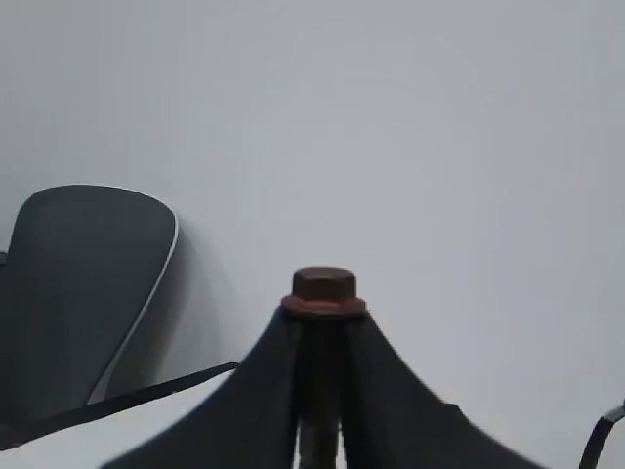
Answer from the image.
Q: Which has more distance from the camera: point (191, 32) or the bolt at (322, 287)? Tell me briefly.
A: My answer is point (191, 32).
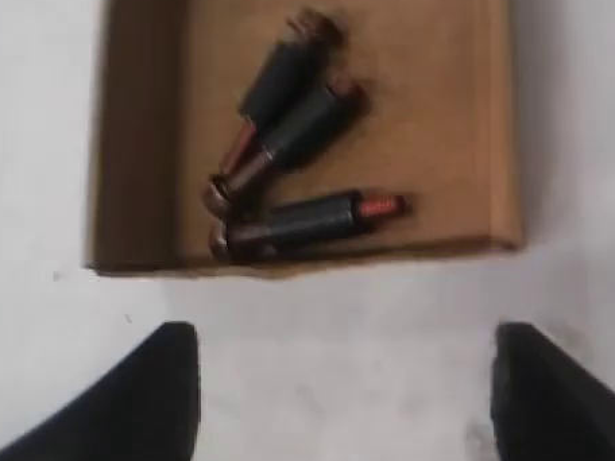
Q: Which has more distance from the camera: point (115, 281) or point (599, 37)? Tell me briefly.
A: My answer is point (115, 281).
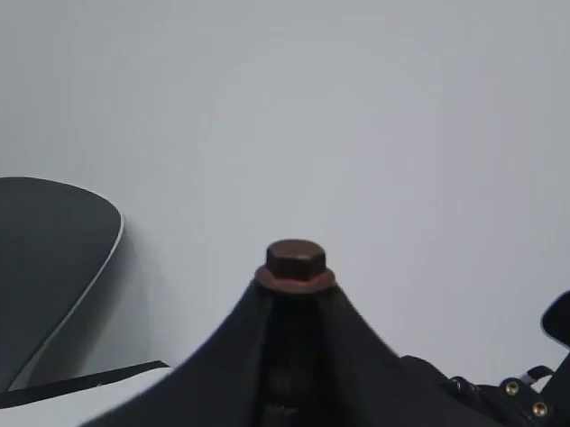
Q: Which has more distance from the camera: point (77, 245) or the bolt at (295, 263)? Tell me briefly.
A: My answer is point (77, 245).
